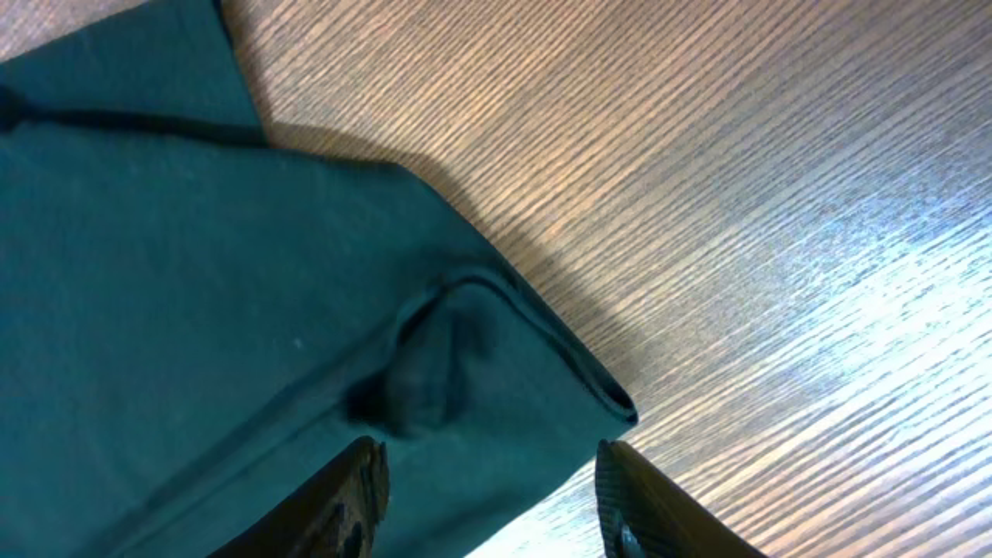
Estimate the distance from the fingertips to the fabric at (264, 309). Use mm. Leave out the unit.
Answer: 157
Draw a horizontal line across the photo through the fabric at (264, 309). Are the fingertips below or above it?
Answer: below
